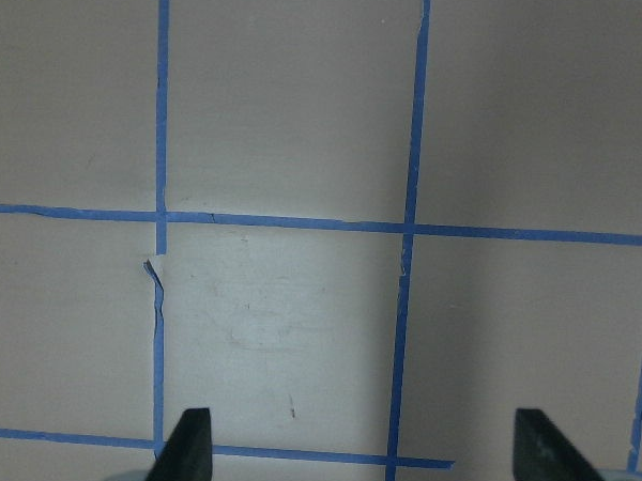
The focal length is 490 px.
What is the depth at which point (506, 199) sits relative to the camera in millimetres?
467

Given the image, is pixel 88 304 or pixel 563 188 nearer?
pixel 563 188

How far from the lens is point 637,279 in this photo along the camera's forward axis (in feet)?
1.547

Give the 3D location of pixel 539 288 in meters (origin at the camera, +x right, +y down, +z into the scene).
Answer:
(0.211, 0.046, 0.476)

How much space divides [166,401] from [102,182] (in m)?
0.229

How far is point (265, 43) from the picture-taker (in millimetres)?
456

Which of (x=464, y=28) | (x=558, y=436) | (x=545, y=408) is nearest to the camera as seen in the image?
(x=558, y=436)

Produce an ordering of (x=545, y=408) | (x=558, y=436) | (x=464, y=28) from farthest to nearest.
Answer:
(x=545, y=408), (x=464, y=28), (x=558, y=436)

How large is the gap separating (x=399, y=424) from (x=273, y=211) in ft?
0.817

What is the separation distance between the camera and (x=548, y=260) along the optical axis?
1.549 ft

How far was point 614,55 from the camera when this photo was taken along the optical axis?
447 mm

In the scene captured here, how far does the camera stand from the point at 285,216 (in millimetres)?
476

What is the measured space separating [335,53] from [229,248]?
0.209m

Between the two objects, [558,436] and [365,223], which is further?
[365,223]

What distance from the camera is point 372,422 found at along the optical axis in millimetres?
499

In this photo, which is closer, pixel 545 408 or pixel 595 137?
pixel 595 137

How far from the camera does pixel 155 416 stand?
50.8 cm

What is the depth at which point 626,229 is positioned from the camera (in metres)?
0.466

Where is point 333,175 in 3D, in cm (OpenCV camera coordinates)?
(1.2, -6.2, 46.9)

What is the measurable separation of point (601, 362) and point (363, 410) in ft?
0.783

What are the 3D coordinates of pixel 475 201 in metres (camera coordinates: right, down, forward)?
(0.146, -0.037, 0.468)

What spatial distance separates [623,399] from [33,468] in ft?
1.997

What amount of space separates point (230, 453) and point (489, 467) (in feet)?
0.866
